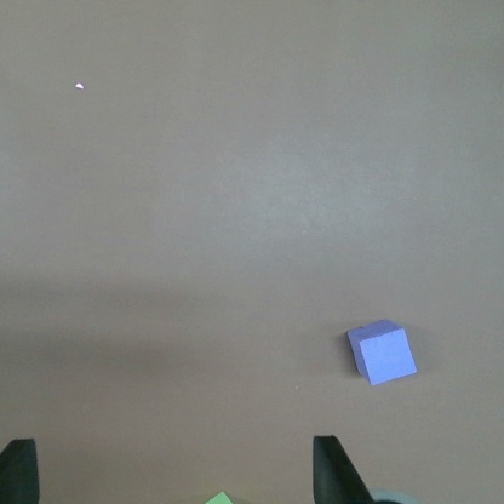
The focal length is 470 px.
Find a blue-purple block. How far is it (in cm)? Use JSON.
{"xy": [381, 344], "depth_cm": 58.0}
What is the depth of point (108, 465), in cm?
66.5
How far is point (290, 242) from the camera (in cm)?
62.9
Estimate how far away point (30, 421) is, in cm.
66.3
